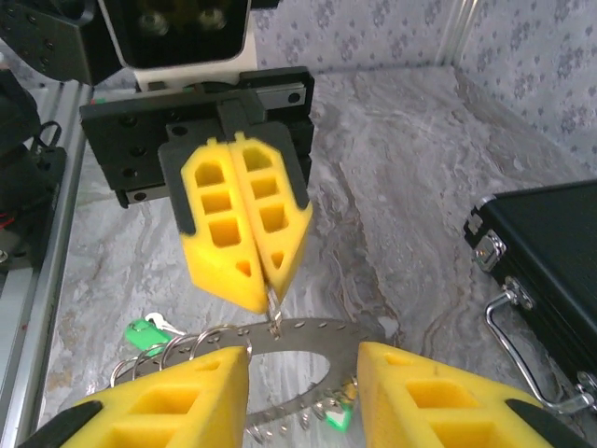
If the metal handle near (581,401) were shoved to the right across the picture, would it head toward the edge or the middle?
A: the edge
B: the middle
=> A
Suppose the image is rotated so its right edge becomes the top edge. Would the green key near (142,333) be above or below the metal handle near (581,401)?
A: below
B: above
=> A
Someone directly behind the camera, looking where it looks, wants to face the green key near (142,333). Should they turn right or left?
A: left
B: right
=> A
